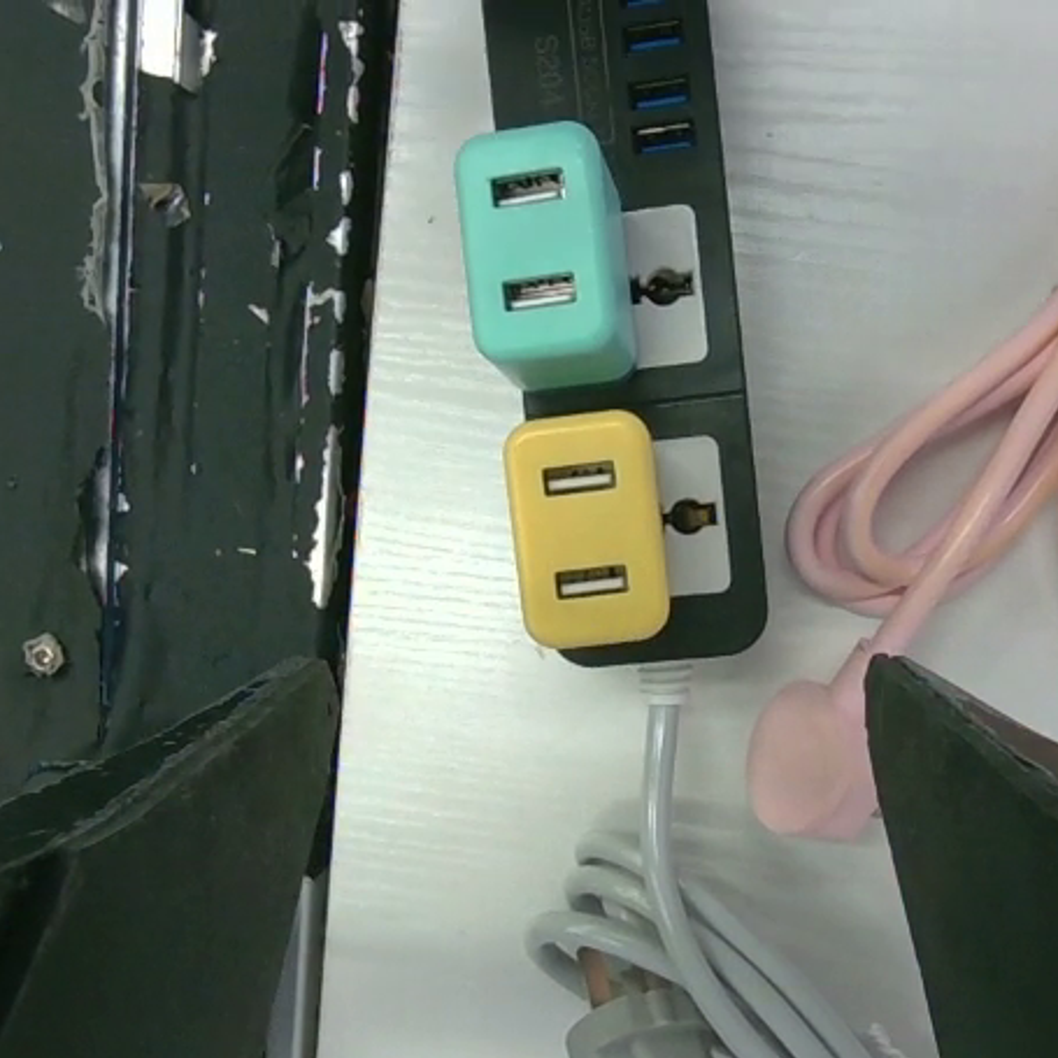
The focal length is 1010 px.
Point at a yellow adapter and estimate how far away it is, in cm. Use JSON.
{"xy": [584, 501], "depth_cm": 17.2}
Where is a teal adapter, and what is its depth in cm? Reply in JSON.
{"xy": [538, 187], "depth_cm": 17.3}
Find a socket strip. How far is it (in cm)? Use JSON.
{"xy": [598, 63], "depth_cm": 21.4}
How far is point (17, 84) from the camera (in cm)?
25.7
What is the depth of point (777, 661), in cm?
25.3
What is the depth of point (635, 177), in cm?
21.4
